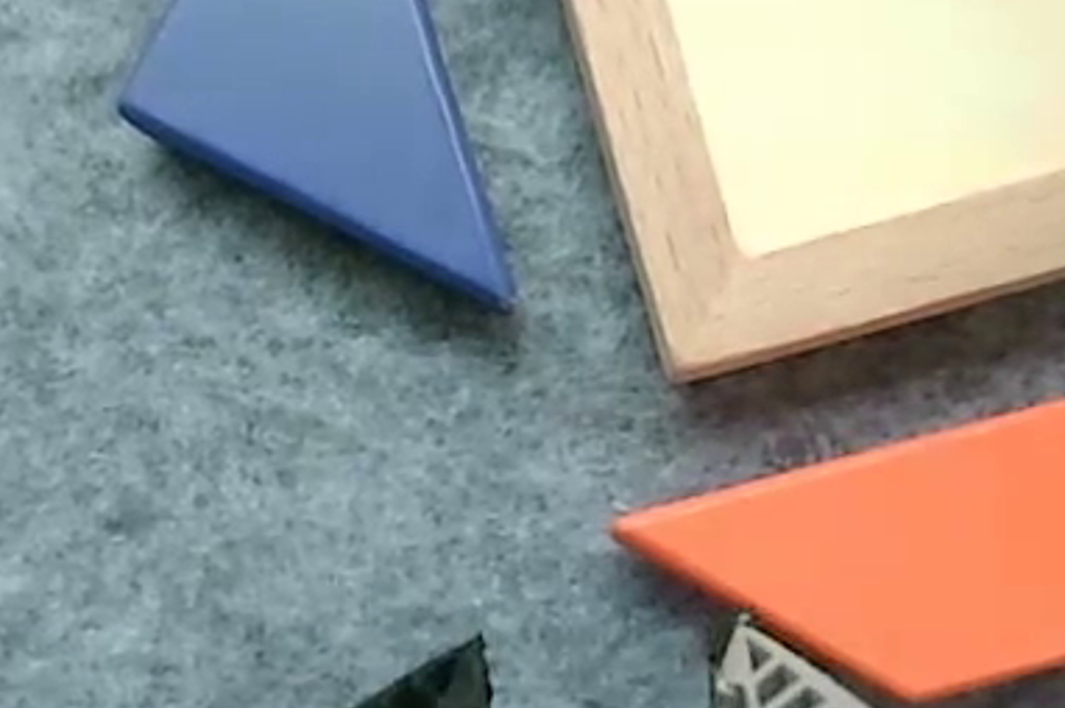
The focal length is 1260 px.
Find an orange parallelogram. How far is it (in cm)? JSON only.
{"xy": [1030, 539], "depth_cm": 12.3}
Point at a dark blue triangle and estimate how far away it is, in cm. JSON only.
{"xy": [291, 65], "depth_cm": 13.0}
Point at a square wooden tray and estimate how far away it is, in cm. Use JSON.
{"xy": [918, 71], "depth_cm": 13.4}
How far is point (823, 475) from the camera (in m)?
0.124
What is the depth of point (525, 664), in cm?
13.4
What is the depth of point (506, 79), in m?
0.139
